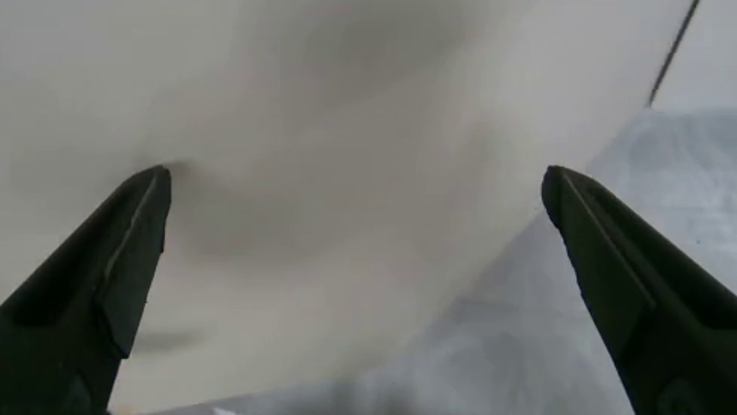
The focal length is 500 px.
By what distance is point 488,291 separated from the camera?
643mm

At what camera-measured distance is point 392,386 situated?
2.166 ft

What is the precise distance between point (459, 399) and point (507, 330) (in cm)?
10.3

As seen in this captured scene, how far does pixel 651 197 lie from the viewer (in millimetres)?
603

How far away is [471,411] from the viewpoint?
622 millimetres

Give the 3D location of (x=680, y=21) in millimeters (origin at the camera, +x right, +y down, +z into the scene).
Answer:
(185, -111, 306)

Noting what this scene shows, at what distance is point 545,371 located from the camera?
1.987 feet

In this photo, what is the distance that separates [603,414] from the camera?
579 mm

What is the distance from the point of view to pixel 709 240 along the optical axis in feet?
1.901

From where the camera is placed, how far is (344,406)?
67.7 cm

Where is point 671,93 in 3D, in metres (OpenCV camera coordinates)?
(0.222, -0.085, 0.382)

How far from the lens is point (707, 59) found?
1.105ft

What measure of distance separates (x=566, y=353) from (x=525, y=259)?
0.381ft

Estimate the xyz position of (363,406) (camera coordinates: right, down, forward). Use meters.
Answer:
(-0.008, 0.266, 0.668)
